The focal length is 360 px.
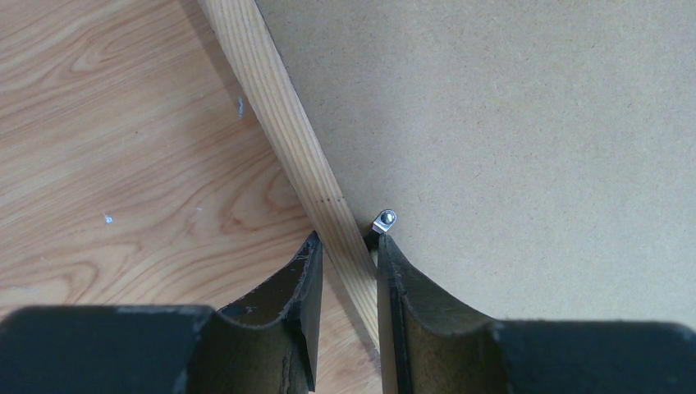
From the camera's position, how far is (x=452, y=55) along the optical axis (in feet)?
0.436

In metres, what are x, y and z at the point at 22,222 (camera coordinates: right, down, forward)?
(-0.117, 0.008, 0.124)

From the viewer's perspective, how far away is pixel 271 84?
11.6 centimetres

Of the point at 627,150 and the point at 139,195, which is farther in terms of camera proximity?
the point at 627,150

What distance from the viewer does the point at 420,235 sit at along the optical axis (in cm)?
15.7

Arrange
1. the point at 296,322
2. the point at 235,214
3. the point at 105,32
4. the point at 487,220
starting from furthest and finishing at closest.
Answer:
the point at 487,220
the point at 235,214
the point at 105,32
the point at 296,322

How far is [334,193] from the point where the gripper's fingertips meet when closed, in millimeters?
25

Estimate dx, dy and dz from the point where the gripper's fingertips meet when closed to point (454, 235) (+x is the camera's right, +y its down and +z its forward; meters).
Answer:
(0.047, -0.001, 0.012)

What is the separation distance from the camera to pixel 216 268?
0.484ft

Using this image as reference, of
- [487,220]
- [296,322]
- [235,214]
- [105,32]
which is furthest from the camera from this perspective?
[487,220]

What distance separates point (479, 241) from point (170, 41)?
0.148 m

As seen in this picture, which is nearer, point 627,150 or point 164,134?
point 164,134

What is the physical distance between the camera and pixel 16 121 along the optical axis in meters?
0.113

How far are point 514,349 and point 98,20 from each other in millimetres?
140

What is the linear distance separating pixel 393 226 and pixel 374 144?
0.037m

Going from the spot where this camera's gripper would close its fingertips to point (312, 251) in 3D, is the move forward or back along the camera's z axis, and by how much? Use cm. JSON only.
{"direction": "back", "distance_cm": 3.1}

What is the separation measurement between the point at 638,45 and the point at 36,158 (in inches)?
9.19

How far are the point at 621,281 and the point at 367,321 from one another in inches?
5.84

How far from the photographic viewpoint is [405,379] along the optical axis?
74 mm

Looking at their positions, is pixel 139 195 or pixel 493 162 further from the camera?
pixel 493 162

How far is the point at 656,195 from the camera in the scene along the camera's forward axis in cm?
17.9

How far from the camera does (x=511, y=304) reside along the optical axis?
0.184 m

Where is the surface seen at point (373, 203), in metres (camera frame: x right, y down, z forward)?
(0.008, 0.001, 0.148)

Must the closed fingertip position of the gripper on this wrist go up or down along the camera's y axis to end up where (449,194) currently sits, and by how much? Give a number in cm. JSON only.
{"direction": "up", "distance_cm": 2.0}

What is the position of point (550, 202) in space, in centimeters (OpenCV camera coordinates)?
(9.2, 0.1, 16.6)

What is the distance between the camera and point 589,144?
0.159 metres

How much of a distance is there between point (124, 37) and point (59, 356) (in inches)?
4.53
